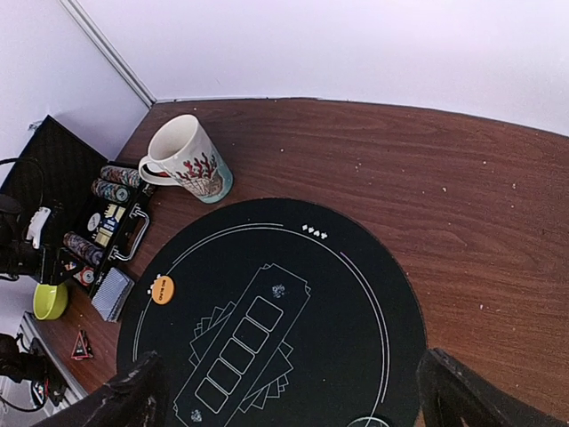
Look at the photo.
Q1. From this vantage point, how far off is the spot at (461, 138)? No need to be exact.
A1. 0.42 m.

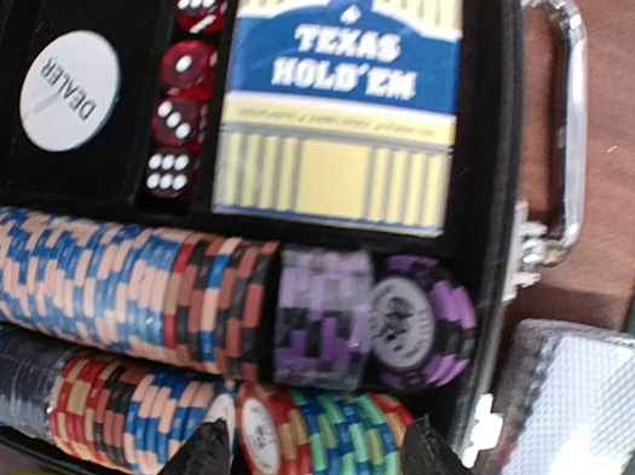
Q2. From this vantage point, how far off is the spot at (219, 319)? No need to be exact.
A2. 0.09 m.

